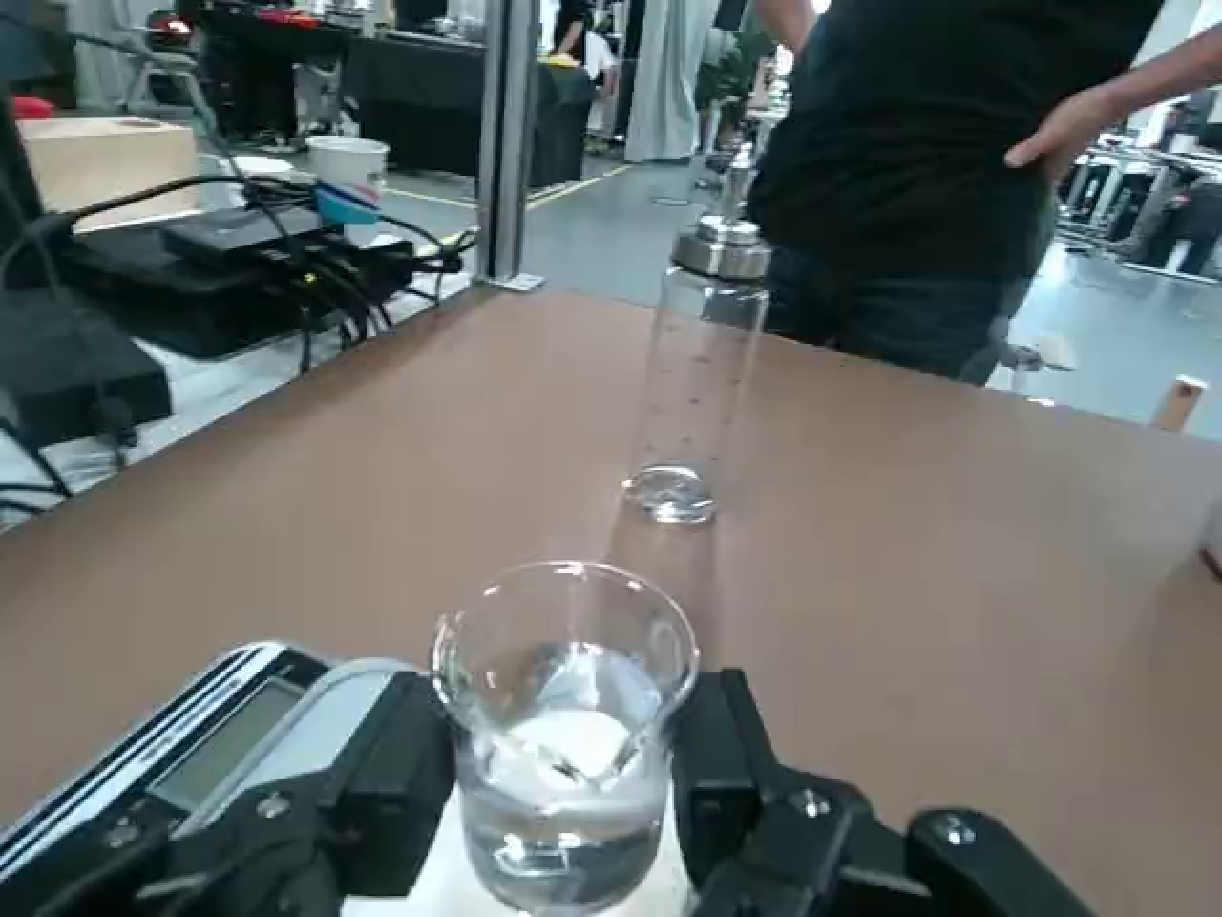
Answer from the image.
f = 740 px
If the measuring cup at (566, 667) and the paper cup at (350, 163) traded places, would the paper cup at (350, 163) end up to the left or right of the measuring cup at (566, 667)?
Right
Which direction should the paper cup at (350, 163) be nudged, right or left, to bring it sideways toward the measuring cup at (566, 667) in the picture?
Right
